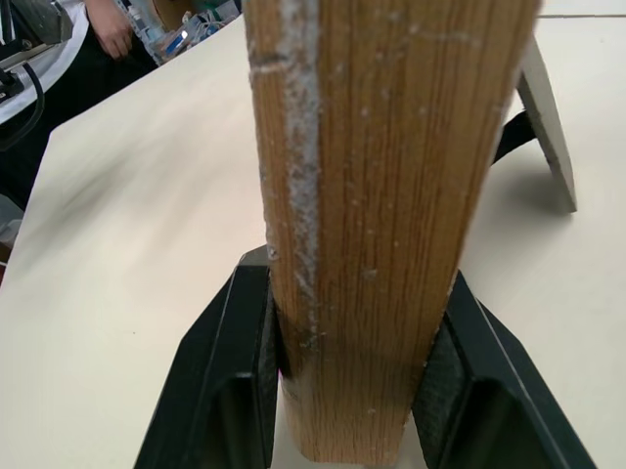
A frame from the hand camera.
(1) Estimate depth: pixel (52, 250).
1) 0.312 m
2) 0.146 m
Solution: 1) 0.312 m
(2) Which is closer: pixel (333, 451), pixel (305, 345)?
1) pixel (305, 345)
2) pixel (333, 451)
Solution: 1) pixel (305, 345)
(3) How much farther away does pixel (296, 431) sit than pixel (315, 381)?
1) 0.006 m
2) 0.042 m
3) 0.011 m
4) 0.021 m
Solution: 4) 0.021 m
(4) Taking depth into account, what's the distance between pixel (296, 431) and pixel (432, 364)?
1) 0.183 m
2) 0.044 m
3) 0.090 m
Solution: 2) 0.044 m
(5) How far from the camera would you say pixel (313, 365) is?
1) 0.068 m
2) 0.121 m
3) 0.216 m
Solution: 1) 0.068 m
